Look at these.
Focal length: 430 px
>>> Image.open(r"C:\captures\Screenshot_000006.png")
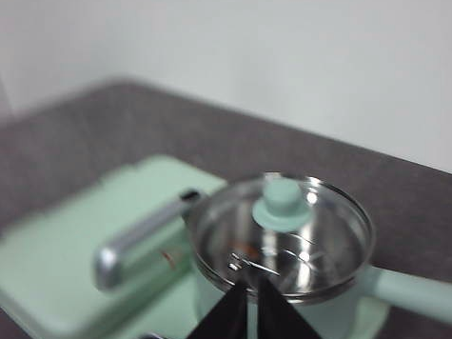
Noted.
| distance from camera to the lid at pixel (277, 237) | 13.6 in |
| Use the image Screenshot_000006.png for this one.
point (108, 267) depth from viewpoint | 14.8 in |
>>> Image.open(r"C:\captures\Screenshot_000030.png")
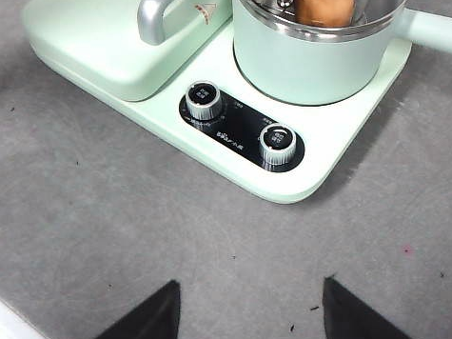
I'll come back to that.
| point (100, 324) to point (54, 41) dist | 10.7 in |
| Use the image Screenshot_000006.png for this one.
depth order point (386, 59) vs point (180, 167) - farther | point (386, 59) |
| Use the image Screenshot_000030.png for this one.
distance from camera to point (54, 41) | 17.2 in |
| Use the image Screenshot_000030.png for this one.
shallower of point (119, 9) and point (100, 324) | point (100, 324) |
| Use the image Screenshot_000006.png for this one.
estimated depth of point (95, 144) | 31.4 in |
